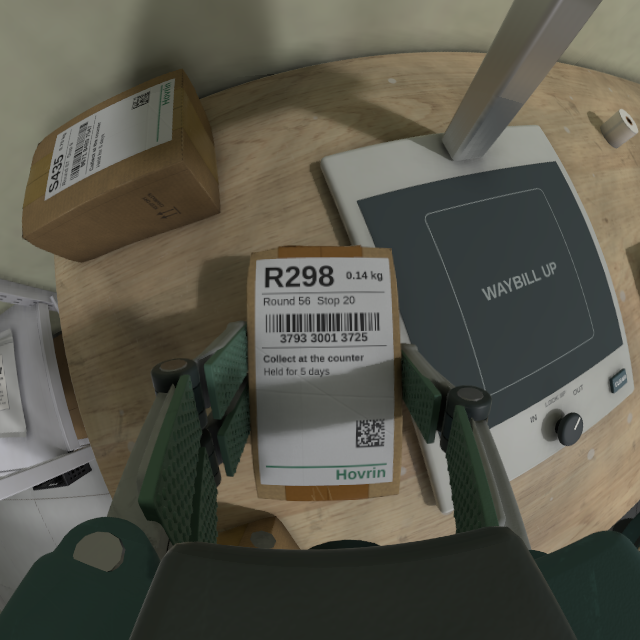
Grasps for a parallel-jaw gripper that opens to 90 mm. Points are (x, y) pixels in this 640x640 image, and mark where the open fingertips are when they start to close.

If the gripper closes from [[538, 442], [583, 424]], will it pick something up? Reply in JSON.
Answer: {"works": true}

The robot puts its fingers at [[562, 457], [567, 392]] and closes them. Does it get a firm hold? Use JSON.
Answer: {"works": true}

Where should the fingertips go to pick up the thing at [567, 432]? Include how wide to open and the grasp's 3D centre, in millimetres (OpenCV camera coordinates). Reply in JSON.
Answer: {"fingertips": [[553, 453], [570, 399]], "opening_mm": 54, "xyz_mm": [229, 101, 224]}

